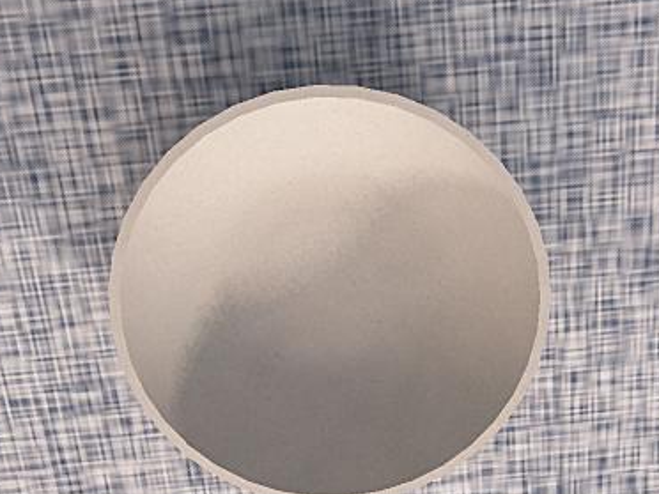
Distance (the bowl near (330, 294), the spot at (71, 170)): 0.085 metres
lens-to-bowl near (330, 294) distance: 0.260 metres
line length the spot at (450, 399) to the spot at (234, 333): 0.070 metres
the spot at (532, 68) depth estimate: 0.248 metres
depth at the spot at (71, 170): 0.255 metres
